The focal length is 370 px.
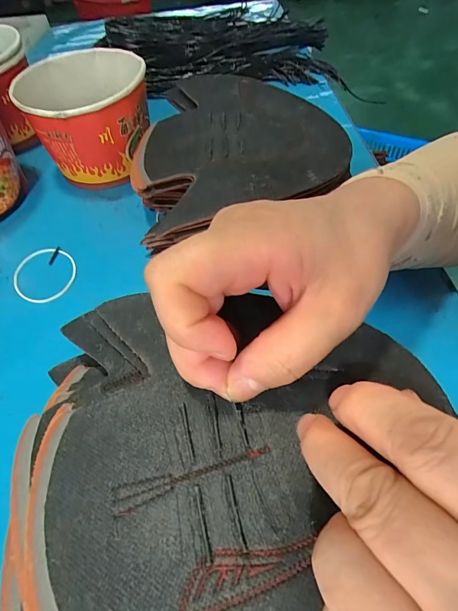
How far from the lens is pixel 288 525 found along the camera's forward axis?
130 millimetres

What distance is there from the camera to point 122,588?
121 millimetres

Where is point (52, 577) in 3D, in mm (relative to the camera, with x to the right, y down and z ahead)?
(-61, 94, 127)

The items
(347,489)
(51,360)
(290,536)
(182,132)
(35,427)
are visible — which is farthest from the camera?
(182,132)

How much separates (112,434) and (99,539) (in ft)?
0.12

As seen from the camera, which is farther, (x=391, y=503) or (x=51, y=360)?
(x=51, y=360)

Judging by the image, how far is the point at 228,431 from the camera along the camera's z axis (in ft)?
0.50

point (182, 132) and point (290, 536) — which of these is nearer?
point (290, 536)

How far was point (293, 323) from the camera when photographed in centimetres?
14.0

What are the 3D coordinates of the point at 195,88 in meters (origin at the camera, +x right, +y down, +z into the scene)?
(-0.031, -0.198, 0.336)

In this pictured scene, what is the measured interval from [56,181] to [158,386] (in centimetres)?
30.4

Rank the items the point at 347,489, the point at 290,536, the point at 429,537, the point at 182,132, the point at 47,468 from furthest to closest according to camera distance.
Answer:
the point at 182,132 > the point at 47,468 > the point at 290,536 > the point at 347,489 > the point at 429,537

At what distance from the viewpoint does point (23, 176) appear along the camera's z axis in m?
0.38

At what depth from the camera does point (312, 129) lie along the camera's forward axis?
30.5cm

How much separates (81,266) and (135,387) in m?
0.17

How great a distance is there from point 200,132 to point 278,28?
0.34 metres

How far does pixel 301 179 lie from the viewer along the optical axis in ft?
0.87

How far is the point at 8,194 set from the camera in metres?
0.34

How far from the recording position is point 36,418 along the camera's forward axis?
18.0 centimetres

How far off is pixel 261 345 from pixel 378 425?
0.167 feet

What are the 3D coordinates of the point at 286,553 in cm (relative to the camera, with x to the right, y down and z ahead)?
(1.9, 8.4, 12.5)

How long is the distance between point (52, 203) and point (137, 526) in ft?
1.04

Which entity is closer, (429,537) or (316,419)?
(429,537)
